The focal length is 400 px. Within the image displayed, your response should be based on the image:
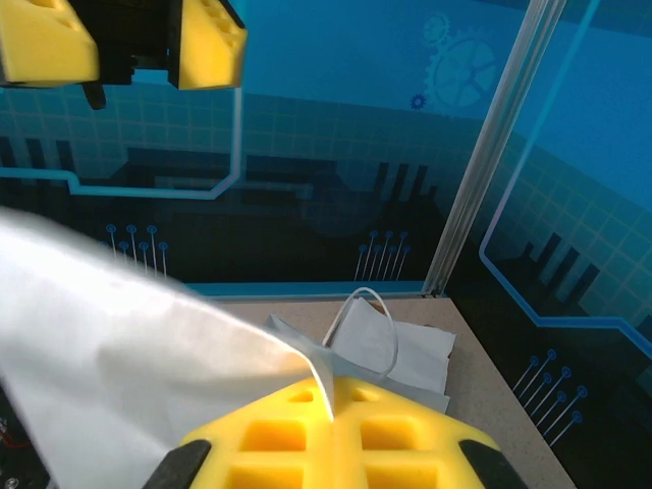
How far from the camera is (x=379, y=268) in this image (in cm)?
96.5

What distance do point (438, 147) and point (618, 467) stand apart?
601mm

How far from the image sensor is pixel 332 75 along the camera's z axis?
2.248ft

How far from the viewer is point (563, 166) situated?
0.661 meters

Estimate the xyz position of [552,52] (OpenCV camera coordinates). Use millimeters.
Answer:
(390, -340, 684)

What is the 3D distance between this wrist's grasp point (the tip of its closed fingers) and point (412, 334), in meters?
0.713

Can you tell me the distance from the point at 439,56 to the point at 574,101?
0.234 metres

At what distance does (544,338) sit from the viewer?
691mm

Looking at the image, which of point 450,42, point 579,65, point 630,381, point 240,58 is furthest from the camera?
point 450,42

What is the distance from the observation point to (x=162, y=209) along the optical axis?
2.496 ft

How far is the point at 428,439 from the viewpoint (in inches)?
2.54

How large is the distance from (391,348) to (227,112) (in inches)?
20.19

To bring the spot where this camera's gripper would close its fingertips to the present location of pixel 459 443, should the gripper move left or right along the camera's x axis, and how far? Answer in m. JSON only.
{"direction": "right", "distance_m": 0.019}

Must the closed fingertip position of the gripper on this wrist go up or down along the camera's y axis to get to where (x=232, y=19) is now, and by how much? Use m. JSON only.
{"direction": "up", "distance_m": 0.166}

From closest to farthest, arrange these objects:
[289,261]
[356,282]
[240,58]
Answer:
[240,58] → [289,261] → [356,282]

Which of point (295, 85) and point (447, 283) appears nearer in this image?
point (295, 85)

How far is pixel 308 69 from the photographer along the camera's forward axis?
0.671 metres

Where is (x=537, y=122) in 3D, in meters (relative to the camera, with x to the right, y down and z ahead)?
(0.379, -0.227, 0.715)

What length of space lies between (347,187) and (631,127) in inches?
18.46

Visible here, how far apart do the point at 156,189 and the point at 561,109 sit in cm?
72.6

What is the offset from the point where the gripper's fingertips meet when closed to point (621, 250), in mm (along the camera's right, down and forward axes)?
(419, -32, 470)

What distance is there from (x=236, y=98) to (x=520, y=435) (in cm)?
75.3

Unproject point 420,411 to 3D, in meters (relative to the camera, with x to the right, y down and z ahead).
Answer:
(0.017, 0.029, 0.072)

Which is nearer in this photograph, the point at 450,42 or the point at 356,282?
the point at 450,42

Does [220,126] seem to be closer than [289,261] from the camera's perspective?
Yes

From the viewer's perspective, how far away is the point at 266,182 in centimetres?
77.5

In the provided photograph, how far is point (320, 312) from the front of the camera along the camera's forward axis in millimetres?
851
